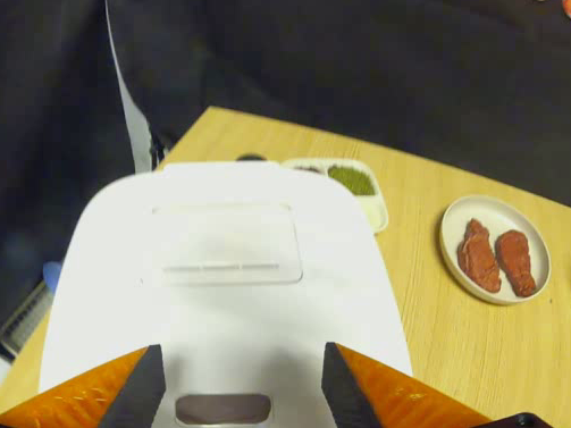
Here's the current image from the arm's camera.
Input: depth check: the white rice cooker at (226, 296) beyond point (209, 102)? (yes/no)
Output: no
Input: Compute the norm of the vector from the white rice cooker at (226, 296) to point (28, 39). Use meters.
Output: roughly 0.704 meters
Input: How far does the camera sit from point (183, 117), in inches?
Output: roughly 36.4 inches
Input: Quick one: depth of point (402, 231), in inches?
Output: roughly 20.5 inches
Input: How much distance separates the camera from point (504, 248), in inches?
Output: roughly 18.9 inches
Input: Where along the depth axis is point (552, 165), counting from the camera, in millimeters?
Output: roughly 582 millimeters
